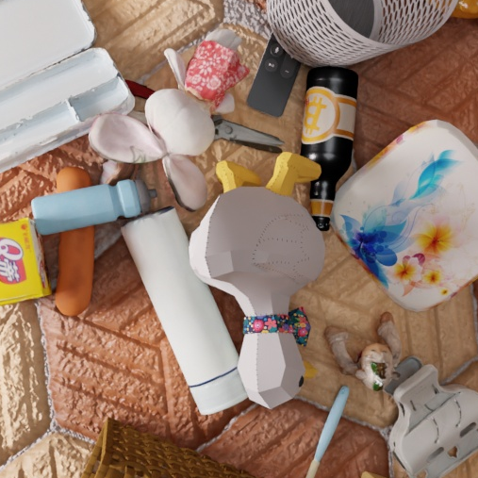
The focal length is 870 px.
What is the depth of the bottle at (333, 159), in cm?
98.7
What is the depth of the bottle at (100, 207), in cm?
91.3
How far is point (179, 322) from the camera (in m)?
0.926
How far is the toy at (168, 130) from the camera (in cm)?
93.5
